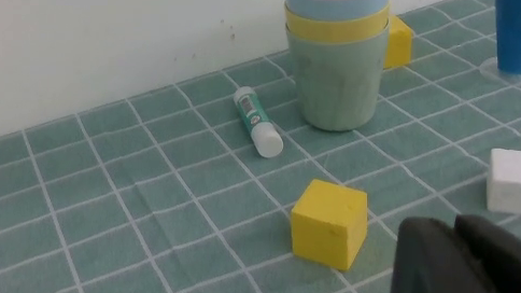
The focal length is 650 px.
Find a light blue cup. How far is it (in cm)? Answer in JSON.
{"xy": [340, 10], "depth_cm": 47.4}
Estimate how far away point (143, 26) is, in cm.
60.8
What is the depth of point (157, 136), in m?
0.57
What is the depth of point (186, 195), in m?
0.49
